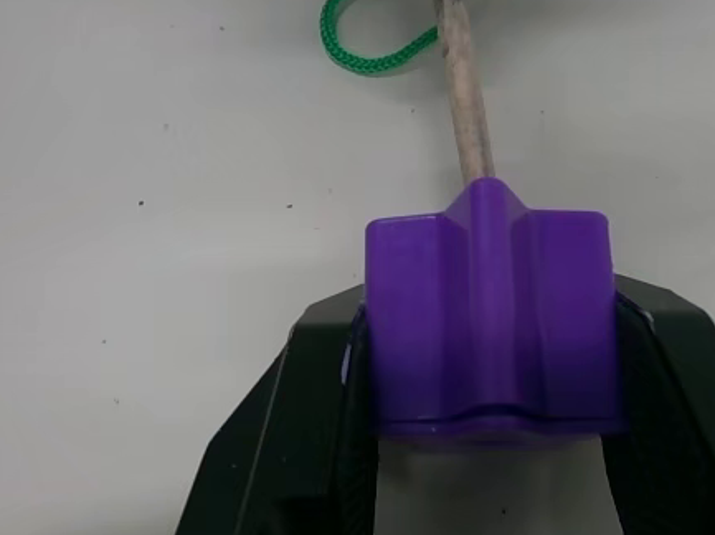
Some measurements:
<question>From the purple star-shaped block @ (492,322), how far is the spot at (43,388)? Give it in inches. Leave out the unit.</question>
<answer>2.6</answer>
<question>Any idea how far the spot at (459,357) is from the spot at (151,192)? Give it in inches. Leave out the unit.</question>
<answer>2.5</answer>
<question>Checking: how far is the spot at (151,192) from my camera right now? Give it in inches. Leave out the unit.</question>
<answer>4.3</answer>
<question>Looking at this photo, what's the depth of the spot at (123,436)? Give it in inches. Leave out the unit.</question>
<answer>3.7</answer>
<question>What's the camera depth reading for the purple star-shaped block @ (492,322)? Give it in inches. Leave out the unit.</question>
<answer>2.9</answer>
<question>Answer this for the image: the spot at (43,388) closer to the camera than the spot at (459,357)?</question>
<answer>No.</answer>
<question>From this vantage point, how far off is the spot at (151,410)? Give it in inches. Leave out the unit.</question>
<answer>3.8</answer>
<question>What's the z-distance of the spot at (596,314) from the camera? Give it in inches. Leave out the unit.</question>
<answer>3.0</answer>
